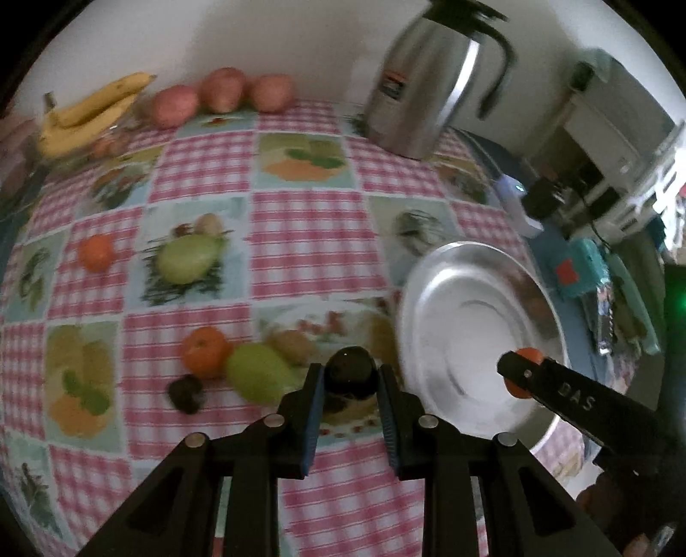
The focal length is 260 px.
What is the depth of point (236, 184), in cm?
24.4
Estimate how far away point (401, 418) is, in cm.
7.9
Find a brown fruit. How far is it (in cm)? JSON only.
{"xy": [294, 345], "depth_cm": 18.0}
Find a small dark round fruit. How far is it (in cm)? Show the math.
Location: (350, 372)
Opposite edges: (351, 346), (351, 399)
Span in the image = 399 − 346 = 53 px
Physical span ≈ 2.5 cm
Depth = focal length × physical span / span in the image = 260 × 2.5 / 53 = 12.3 cm
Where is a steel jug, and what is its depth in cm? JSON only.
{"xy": [429, 82], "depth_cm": 22.9}
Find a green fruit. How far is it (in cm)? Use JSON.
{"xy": [257, 377], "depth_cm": 15.2}
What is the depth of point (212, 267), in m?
0.205
